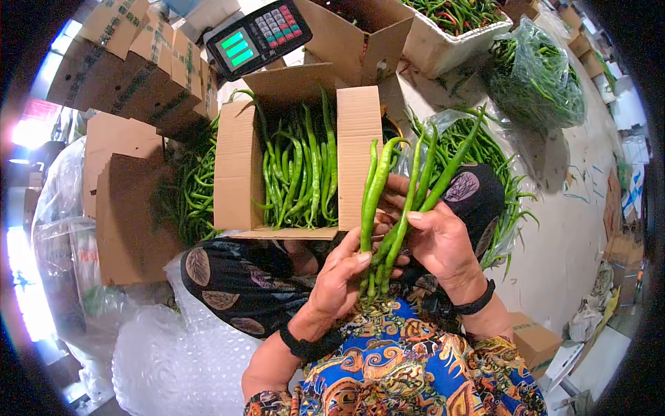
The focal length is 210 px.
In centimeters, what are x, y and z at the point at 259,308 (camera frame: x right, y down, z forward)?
(-13.6, 17.7, 34.5)

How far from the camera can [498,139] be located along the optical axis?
60.6 centimetres

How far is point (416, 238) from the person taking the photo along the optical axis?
25.8 centimetres

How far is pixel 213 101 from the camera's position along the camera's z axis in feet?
2.267

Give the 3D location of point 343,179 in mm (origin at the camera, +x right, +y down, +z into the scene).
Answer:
(19, -58, 389)

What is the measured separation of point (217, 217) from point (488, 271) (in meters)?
0.905

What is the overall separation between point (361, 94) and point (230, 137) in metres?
0.290

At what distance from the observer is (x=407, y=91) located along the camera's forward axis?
2.170ft

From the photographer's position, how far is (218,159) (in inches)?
15.67

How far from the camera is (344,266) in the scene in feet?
0.812

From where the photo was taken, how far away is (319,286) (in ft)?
0.840

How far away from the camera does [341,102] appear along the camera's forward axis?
1.279 feet

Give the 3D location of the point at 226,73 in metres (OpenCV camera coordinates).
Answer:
(-0.269, -0.349, 0.403)

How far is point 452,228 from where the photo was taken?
20.1cm
